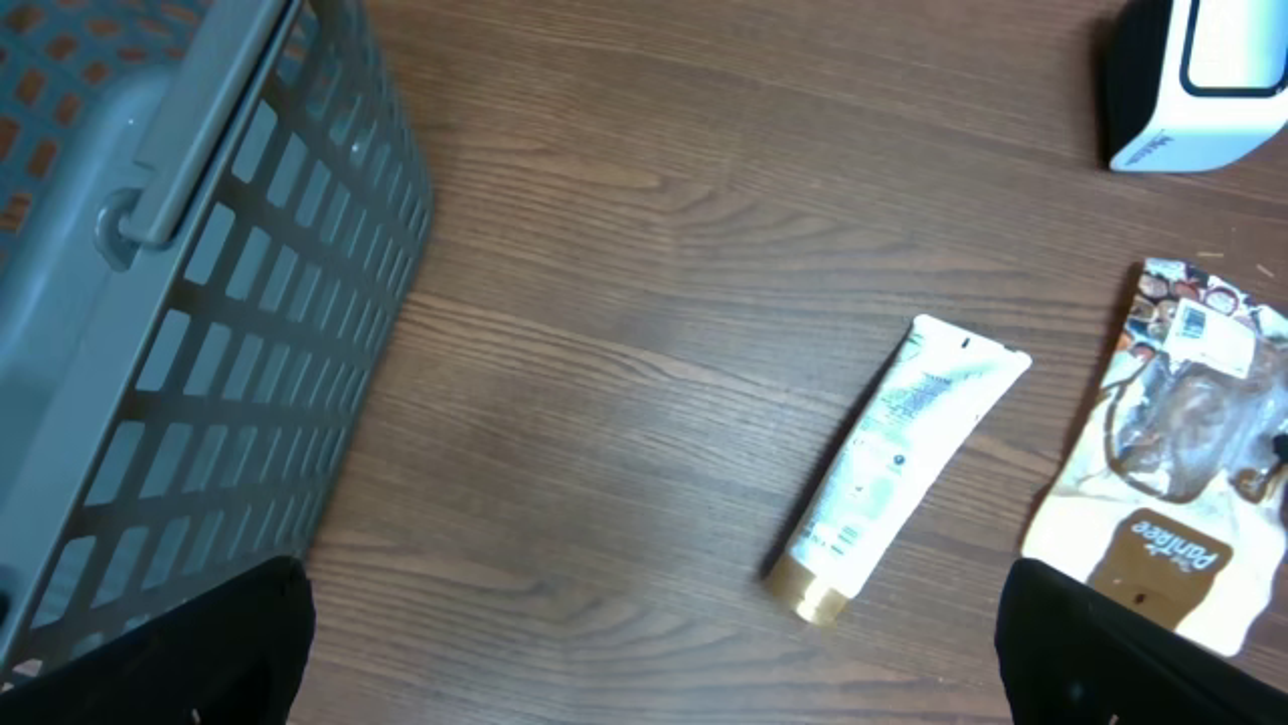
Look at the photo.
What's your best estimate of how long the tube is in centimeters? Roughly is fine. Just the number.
21
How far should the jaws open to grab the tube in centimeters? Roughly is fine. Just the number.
6
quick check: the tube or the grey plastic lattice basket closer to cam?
grey plastic lattice basket
